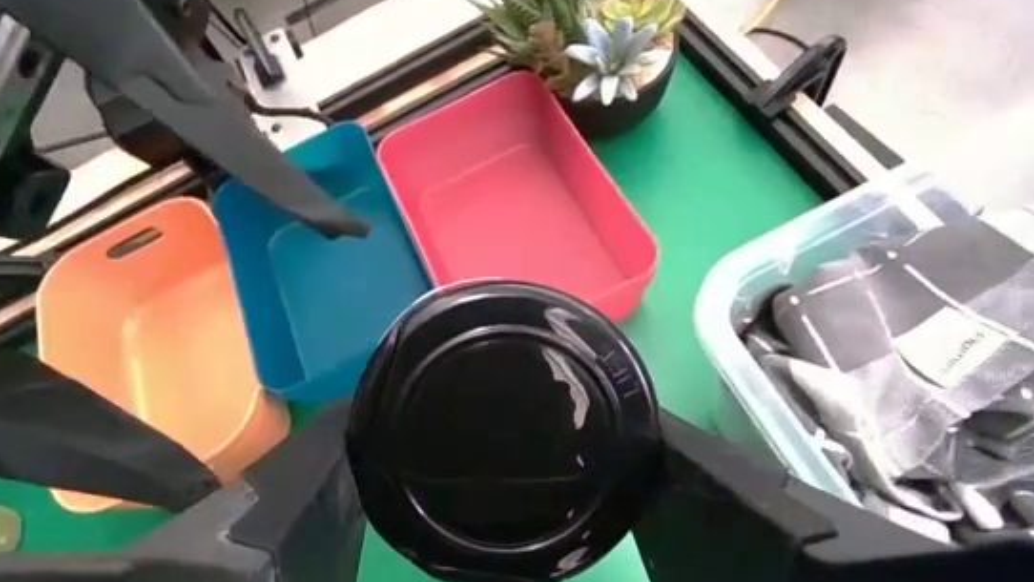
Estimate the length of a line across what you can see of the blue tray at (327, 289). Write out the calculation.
Physical size ~ 13.7 cm
Edge pixels: (240, 303), (405, 233)
Size in the image = sqrt((405 - 240)**2 + (303 - 233)**2) = 179 px
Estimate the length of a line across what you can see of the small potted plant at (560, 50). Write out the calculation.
Physical size ~ 12.1 cm
Edge pixels: (495, 40), (672, 68)
Size in the image = sqrt((672 - 495)**2 + (68 - 40)**2) = 179 px
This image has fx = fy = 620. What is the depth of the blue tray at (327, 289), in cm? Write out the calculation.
Depth = focal length * physical size / size in the image = 620 * 13.7 / 179 = 47.5 cm
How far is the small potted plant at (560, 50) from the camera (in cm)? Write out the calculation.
Depth = focal length * physical size / size in the image = 620 * 12.1 / 179 = 41.9 cm
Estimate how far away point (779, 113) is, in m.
0.425
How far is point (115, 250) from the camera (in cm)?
48.1
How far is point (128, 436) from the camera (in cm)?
13.6
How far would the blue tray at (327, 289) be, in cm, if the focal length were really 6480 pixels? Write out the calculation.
Depth = focal length * physical size / size in the image = 6480 * 13.7 / 179 = 496.0 cm
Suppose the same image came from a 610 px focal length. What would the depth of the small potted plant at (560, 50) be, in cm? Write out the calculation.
Depth = focal length * physical size / size in the image = 610 * 12.1 / 179 = 41.2 cm
